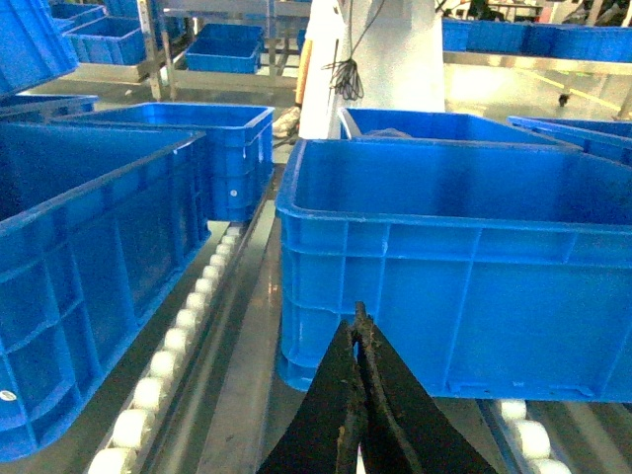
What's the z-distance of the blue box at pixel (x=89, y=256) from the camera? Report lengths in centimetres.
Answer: Around 30.8 centimeters
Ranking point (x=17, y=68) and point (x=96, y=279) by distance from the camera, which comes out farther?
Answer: Point (x=17, y=68)
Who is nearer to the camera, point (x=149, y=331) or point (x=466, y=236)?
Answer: Point (x=466, y=236)
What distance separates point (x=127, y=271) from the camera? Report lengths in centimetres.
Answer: Around 37.3 centimeters
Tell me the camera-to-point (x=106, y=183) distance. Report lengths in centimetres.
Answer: Around 32.3 centimeters
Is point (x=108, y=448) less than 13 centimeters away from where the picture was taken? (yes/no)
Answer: No
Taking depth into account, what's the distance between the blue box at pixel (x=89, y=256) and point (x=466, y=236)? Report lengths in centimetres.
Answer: Around 28.2 centimeters
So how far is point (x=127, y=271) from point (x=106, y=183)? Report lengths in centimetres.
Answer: Around 9.0 centimeters
